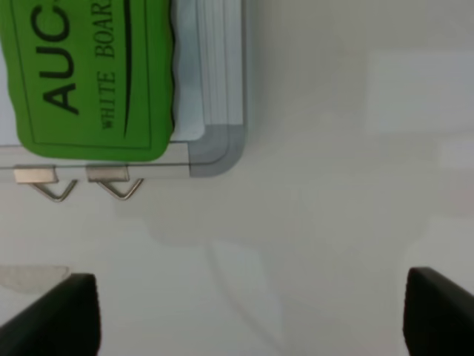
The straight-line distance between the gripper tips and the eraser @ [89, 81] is 0.099 m.
